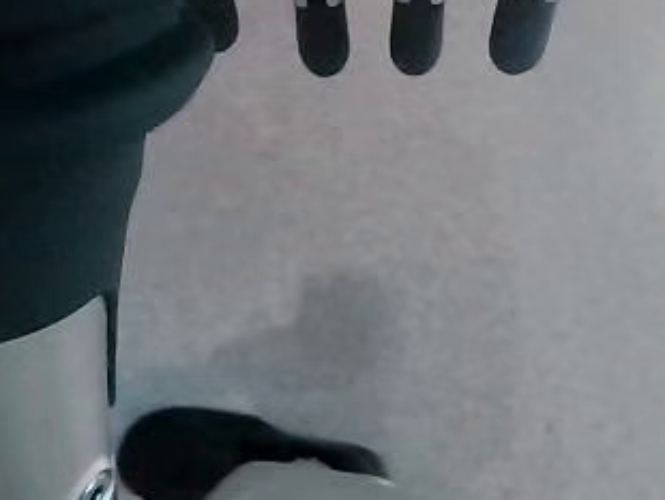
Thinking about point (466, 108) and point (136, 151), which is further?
point (466, 108)

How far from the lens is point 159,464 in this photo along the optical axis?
0.515 meters

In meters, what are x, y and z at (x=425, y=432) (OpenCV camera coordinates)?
(0.076, 0.146, 0.551)

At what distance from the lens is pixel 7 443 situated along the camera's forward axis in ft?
0.310

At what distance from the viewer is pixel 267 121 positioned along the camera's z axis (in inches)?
23.48

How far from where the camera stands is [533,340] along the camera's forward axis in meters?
0.571

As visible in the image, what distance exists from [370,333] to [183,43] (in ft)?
1.637

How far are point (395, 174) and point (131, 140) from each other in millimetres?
526

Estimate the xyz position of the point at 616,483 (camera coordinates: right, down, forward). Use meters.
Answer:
(0.230, 0.188, 0.554)

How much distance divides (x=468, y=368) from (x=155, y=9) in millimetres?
525

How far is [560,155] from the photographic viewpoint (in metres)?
0.607

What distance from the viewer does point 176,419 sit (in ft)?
1.742

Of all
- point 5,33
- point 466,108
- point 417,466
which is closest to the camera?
point 5,33

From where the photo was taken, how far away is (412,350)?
56.3cm

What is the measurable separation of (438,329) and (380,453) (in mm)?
110

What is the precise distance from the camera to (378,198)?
0.588 metres

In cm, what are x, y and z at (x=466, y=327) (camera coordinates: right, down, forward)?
(11.3, 6.4, 56.9)

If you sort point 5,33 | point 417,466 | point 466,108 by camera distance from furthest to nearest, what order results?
point 466,108 > point 417,466 > point 5,33

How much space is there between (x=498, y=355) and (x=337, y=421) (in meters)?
0.144

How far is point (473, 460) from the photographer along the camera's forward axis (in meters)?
0.549

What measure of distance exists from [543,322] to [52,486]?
0.521 meters

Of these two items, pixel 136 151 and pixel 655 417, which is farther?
pixel 655 417
